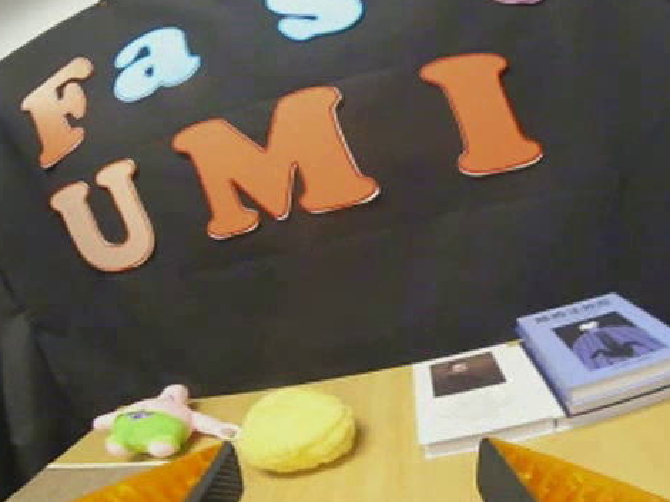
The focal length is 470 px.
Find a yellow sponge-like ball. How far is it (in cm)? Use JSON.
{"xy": [297, 421], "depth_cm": 54.9}
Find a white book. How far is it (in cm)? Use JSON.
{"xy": [481, 388], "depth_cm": 62.9}
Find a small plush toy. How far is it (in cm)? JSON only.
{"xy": [151, 424], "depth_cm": 65.9}
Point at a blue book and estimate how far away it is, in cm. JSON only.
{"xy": [607, 350], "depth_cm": 50.0}
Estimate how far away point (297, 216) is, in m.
0.911
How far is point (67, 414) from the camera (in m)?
1.133
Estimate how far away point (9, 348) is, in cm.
101.6
